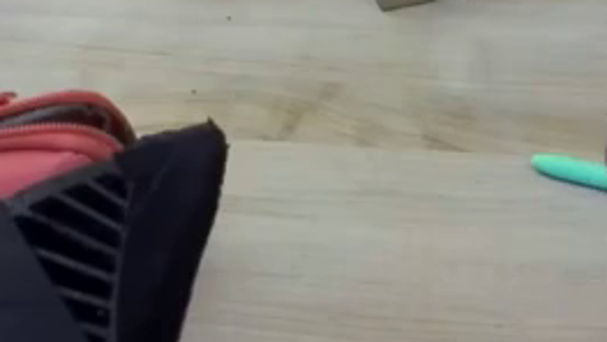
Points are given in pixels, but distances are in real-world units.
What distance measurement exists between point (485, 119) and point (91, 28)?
0.23m

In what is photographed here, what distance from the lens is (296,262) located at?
363 mm

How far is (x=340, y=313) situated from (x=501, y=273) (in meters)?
0.07

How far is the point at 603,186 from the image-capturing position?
37.0cm

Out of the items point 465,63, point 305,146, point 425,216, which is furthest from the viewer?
point 465,63

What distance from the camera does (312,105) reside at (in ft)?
1.41

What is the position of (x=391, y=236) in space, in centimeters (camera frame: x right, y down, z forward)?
(3.8, 2.8, 36.7)

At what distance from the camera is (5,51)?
480 mm

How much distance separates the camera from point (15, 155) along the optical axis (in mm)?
294

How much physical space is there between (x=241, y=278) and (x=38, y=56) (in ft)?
0.65

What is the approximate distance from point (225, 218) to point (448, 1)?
19.5 centimetres

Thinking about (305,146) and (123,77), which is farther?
(123,77)

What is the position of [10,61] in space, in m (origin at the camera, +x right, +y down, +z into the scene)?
(-0.156, -0.060, 0.475)

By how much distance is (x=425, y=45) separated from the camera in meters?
0.46

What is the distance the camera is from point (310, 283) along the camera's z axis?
1.164 ft

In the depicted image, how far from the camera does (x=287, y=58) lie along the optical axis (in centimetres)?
45.7

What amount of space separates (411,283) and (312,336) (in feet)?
0.15

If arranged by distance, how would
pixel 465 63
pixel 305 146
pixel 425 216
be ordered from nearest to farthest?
pixel 425 216 → pixel 305 146 → pixel 465 63

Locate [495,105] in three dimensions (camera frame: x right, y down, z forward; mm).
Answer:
(97, -33, 417)

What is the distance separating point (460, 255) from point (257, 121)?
0.416 ft

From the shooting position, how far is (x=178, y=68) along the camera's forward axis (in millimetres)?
458

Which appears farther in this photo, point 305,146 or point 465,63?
point 465,63
